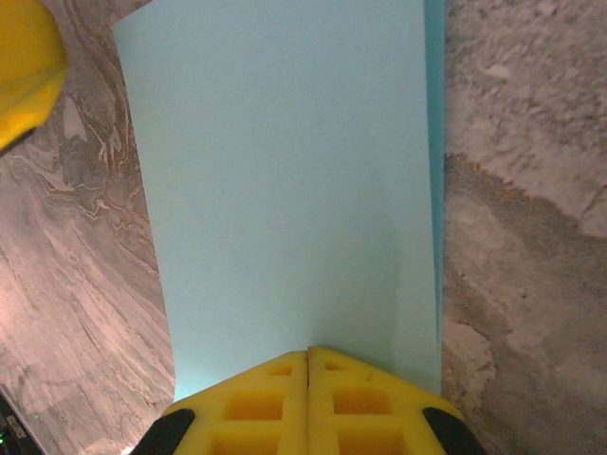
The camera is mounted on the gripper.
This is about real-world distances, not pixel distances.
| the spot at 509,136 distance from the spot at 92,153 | 15 cm. |
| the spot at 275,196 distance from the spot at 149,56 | 6 cm. |
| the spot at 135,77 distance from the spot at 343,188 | 8 cm. |
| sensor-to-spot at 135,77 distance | 12 cm. |
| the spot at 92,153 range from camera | 15 cm. |
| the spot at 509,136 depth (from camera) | 6 cm. |
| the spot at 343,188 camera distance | 8 cm. |
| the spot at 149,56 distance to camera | 11 cm. |
